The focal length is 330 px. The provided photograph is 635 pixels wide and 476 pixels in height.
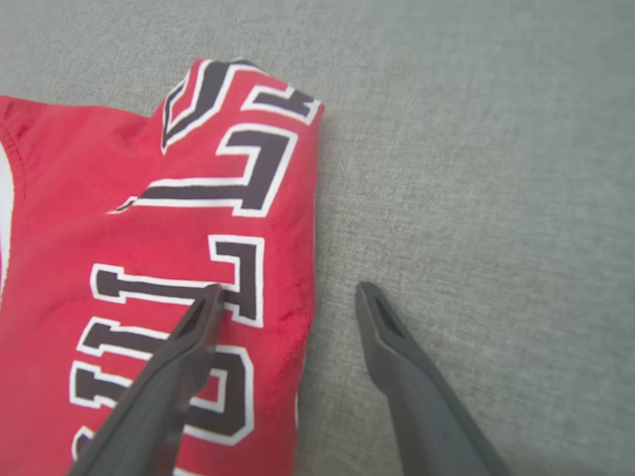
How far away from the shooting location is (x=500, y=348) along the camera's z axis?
0.282 ft

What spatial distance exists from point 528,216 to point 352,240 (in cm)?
4.7

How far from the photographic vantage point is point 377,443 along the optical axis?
0.293 ft

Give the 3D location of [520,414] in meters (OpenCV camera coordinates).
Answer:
(0.050, 0.044, 0.081)

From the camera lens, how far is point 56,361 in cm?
10.9

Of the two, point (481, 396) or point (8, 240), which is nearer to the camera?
point (481, 396)

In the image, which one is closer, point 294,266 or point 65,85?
point 294,266

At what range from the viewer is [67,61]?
20.2 centimetres

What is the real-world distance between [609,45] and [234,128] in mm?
110

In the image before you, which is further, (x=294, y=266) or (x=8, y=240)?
(x=8, y=240)

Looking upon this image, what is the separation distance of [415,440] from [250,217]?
69 millimetres

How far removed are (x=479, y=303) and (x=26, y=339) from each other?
0.16 m

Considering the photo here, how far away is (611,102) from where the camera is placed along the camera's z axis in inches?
3.74

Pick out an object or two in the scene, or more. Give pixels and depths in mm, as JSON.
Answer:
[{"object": "garment", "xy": [81, 232], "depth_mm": 115}]

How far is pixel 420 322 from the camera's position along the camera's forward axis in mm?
93

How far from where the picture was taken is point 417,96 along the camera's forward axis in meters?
0.11

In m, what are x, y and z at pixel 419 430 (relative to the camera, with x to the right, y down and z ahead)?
(0.019, 0.037, 0.061)

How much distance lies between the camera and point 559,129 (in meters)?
0.10
